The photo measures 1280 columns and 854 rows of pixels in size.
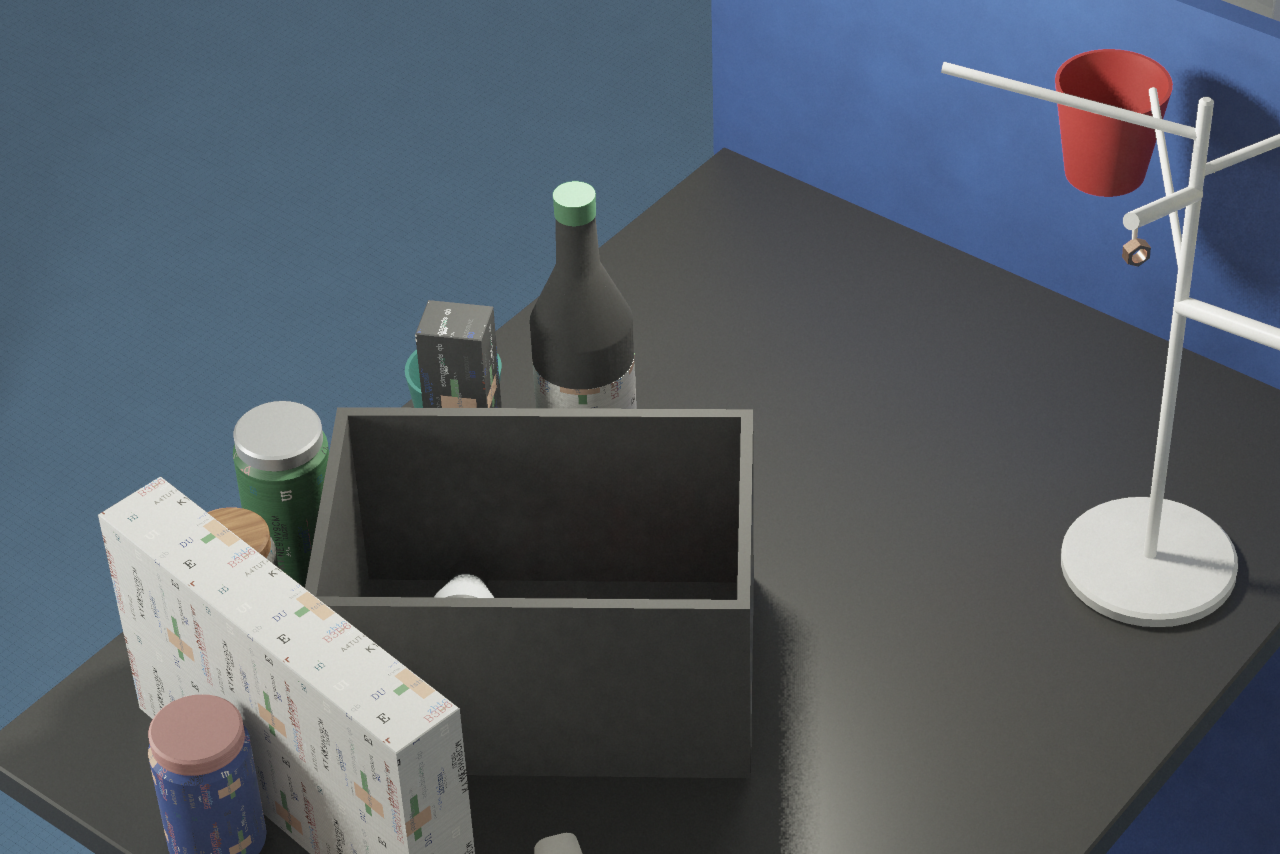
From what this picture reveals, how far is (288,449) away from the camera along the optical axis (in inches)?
82.04

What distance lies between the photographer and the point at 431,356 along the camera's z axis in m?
2.090

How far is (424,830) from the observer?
1.852 meters

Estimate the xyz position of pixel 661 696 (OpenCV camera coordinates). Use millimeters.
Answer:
(15, 185, 1968)

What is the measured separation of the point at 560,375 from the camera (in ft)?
6.900

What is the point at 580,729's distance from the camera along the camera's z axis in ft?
6.542

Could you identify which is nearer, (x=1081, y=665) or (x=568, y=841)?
(x=568, y=841)

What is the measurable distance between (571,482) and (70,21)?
7.725ft

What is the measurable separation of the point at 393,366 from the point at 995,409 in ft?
4.755

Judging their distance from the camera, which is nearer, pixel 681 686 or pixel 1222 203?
pixel 681 686

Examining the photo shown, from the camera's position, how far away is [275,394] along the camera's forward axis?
3.589 metres

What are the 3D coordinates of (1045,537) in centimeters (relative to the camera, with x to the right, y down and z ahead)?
(31.0, 8.4, 219.2)

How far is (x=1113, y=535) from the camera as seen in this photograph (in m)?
2.172

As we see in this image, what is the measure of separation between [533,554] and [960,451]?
36.1 cm

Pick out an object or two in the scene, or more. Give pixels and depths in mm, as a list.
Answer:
- jar [206,778]: 1901 mm
- cup [1103,140]: 2100 mm

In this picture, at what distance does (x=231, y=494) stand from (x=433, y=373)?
1.402m

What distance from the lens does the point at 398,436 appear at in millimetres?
2076

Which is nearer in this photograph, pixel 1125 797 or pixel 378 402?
pixel 1125 797
